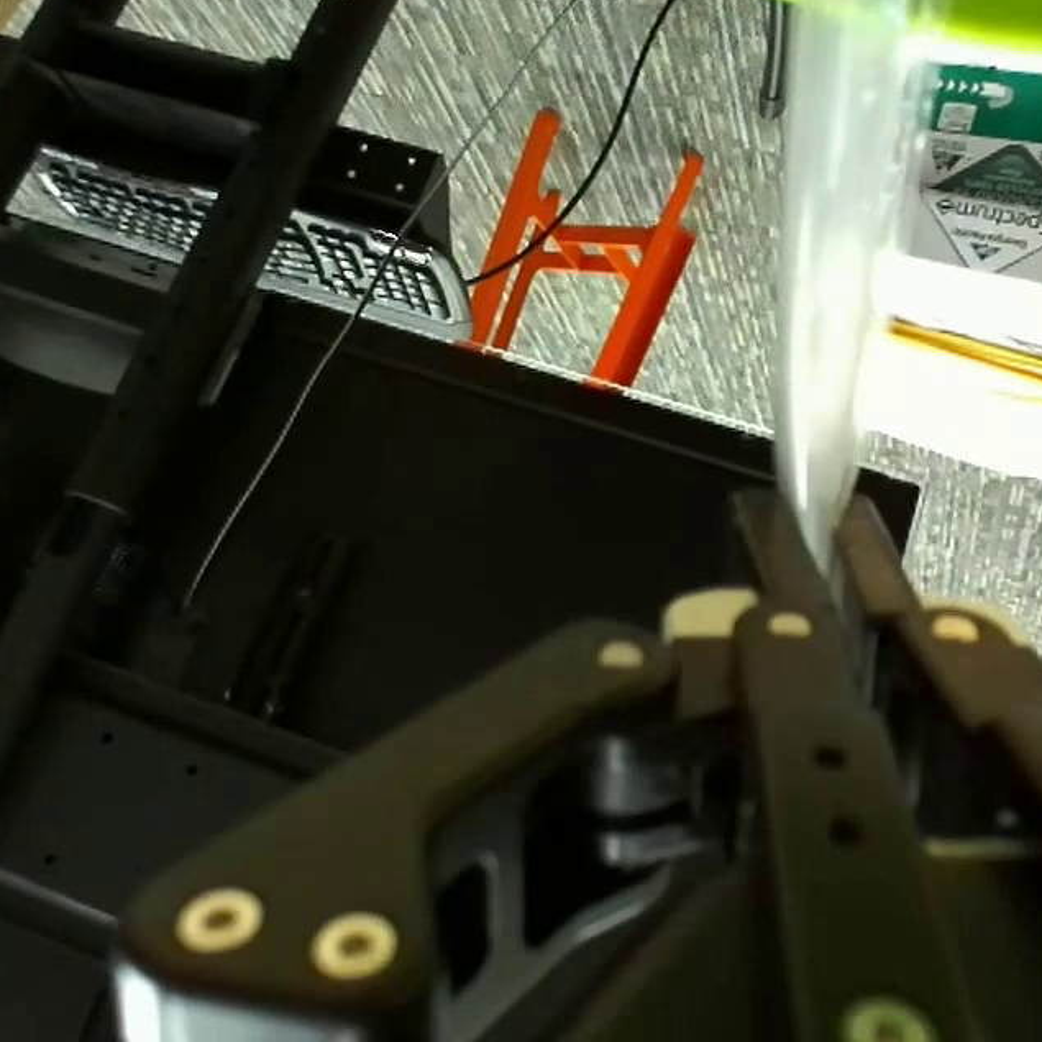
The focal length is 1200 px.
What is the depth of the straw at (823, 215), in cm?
14.9
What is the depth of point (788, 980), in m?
0.072
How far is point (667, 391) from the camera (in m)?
3.064
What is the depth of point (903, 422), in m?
1.565
